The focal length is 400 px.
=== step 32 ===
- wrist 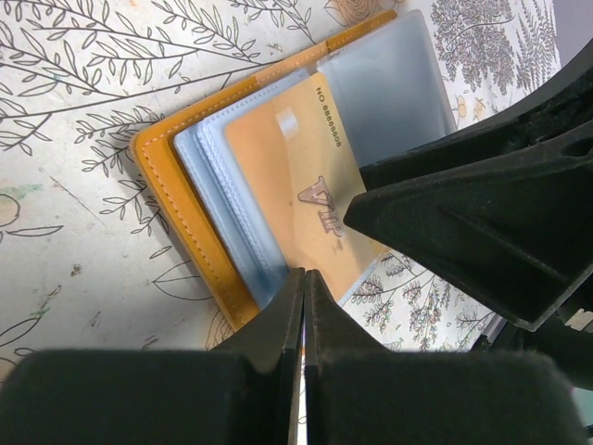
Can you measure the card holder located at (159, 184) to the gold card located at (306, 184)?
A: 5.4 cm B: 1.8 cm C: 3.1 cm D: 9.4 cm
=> A
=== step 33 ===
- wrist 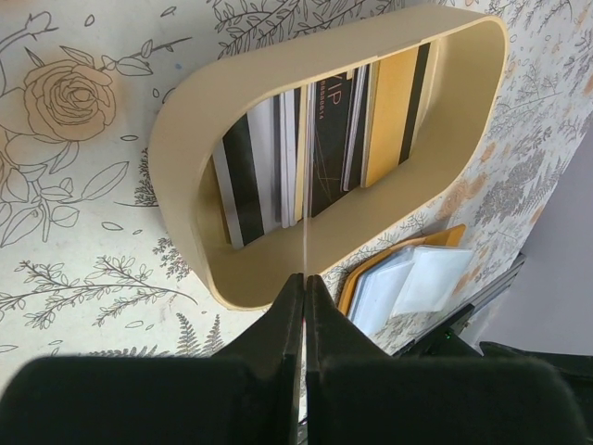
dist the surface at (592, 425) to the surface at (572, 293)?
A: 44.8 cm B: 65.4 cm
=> A
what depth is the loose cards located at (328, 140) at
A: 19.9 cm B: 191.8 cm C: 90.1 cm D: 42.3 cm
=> A
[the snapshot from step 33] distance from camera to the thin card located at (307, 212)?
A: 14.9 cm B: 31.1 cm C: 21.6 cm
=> C
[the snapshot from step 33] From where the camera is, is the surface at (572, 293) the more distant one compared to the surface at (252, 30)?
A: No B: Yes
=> B
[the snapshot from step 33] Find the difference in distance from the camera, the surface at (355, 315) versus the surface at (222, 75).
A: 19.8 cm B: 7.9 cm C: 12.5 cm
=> A
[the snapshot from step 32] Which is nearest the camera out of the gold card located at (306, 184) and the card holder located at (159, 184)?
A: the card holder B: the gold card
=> A
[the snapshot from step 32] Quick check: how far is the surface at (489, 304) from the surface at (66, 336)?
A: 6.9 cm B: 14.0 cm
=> B
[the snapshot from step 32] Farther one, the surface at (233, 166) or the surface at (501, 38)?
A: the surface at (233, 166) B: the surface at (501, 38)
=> B
